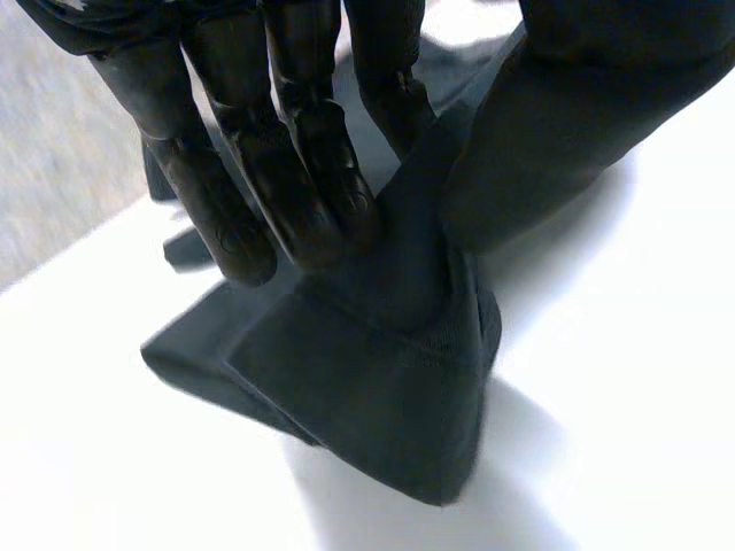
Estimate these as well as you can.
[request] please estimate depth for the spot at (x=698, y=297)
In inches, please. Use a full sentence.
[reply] The depth of the spot at (x=698, y=297) is 10.9 in.
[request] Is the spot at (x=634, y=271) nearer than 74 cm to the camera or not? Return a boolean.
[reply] true
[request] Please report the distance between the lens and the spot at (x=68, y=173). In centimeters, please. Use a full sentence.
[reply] The distance from the camera to the spot at (x=68, y=173) is 62.3 cm.
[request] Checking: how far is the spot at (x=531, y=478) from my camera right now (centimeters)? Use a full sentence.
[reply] Looking through the camera, the spot at (x=531, y=478) is about 23.2 cm away.
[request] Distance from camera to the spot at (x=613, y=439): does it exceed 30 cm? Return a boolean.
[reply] false
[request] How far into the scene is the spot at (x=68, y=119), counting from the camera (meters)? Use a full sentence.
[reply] The spot at (x=68, y=119) sits 0.605 m from the camera.
